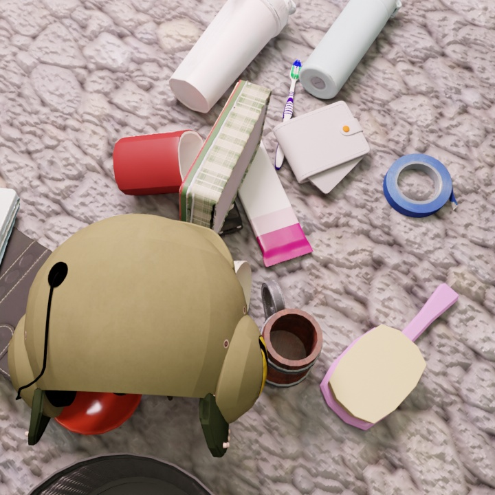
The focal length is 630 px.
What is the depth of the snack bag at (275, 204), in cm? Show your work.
Edge pixels: (260, 144), (310, 253)
True span ≈ 16.6 cm
Span in the image = √((310 - 260)² + (253 - 144)²) = 120 px
Depth = focal length · true span / span in the image = 630 · 16.6 / 120 = 87.2 cm
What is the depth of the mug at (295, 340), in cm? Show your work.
Edge pixels: (274, 282), (275, 386)
True span ≈ 12.6 cm
Span in the image = √((275 - 274)² + (386 - 282)²) = 104 px
Depth = focal length · true span / span in the image = 630 · 12.6 / 104 = 76.3 cm
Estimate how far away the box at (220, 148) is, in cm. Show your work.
Edge pixels: (254, 83), (193, 223)
True span ≈ 19.4 cm
Span in the image = √((254 - 193)² + (223 - 83)²) = 153 px
Depth = focal length · true span / span in the image = 630 · 19.4 / 153 = 79.9 cm
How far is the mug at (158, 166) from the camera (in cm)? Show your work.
Edge pixels: (112, 152), (198, 152)
True span ≈ 11.6 cm
Span in the image = 198 - 112 = 86 px
Depth = focal length · true span / span in the image = 630 · 11.6 / 86 = 85.0 cm
